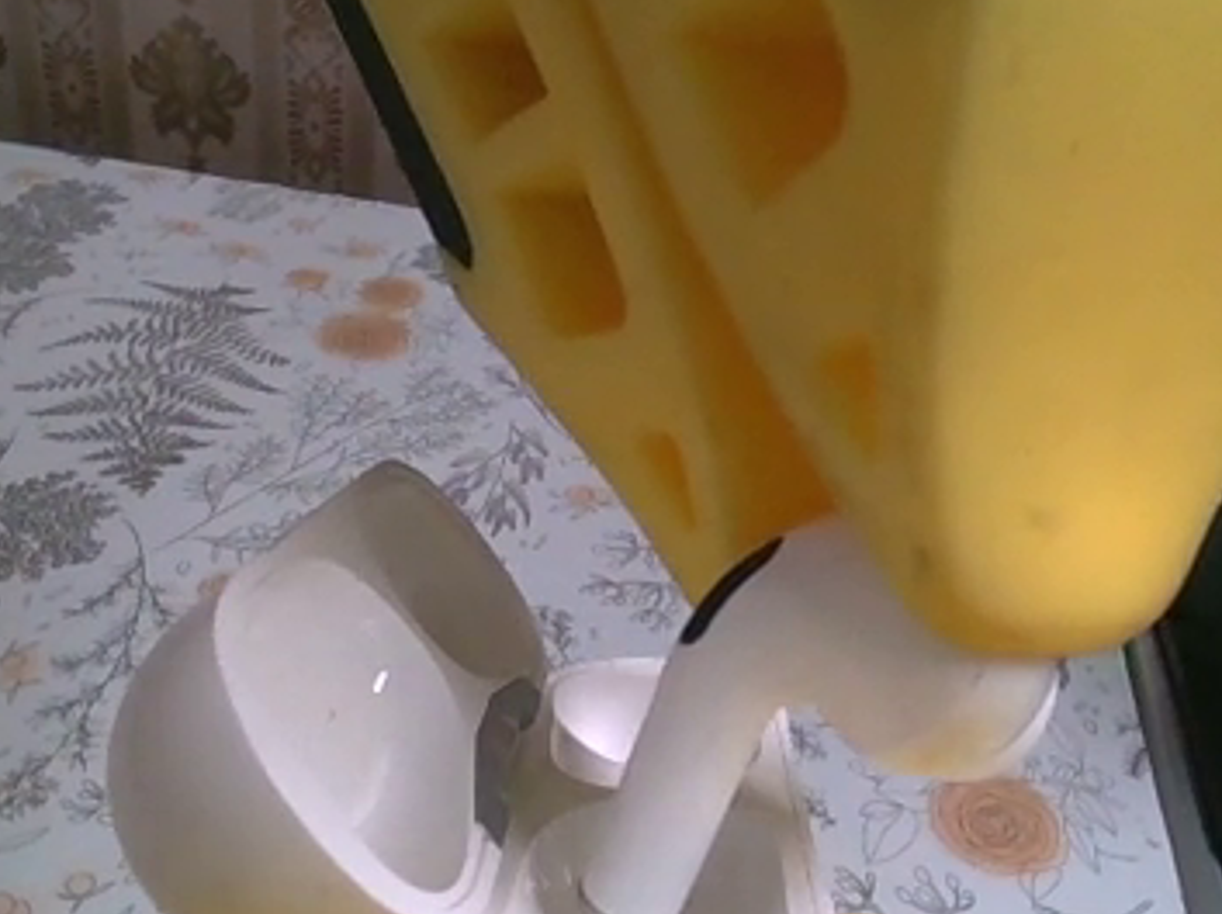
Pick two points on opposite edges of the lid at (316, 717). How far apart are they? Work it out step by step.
Actual size ≈ 2.1 cm
Endpoints: (219, 593), (469, 912)
Apparent size = √((469 - 219)² + (912 - 593)²) = 405 px
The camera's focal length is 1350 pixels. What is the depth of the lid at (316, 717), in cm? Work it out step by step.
Distance = focal length · actual size / apparent size = 1350 · 2.1 / 405 = 7.0 cm
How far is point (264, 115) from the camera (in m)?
0.744
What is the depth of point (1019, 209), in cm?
5.3
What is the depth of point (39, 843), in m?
0.352
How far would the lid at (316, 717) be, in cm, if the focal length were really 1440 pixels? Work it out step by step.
Distance = focal length · actual size / apparent size = 1440 · 2.1 / 405 = 7.5 cm
